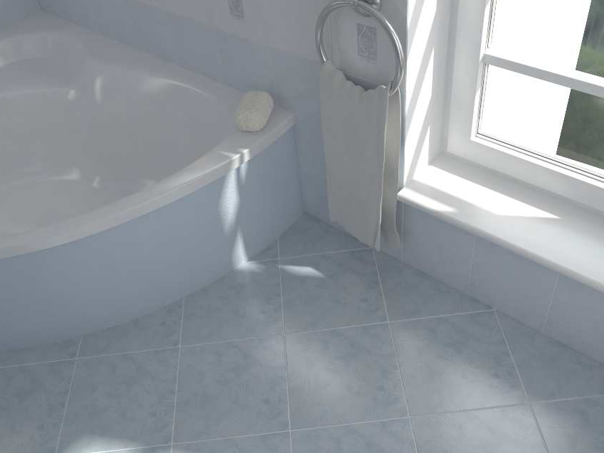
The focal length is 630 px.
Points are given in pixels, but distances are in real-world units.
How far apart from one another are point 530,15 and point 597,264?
2.16 ft

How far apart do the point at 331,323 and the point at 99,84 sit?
4.33 feet

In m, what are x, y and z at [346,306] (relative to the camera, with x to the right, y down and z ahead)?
(0.15, 0.26, 2.05)

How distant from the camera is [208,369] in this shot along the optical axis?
192 centimetres

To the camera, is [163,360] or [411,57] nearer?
[411,57]

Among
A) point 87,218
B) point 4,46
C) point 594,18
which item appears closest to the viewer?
point 594,18

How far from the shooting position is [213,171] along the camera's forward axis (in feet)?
6.27

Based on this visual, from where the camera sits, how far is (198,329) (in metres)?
2.04

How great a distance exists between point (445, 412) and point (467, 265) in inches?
18.1

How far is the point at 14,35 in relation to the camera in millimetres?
2740

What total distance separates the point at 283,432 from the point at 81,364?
0.70 metres

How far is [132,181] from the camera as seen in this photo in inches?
101

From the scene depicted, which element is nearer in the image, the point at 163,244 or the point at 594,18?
the point at 594,18

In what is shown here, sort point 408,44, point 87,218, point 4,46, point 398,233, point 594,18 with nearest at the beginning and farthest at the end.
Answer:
1. point 594,18
2. point 408,44
3. point 87,218
4. point 398,233
5. point 4,46

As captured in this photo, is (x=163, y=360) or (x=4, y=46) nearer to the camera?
(x=163, y=360)

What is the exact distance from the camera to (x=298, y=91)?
2008mm

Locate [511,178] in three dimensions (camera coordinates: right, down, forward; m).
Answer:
(0.63, -0.14, 1.91)

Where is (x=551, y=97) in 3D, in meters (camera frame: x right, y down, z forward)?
(0.65, -0.34, 1.66)

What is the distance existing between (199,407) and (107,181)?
1147 millimetres

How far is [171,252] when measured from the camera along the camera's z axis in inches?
78.8

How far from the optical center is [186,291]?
2.13 m

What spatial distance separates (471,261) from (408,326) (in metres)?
0.28

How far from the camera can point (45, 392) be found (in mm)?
1918
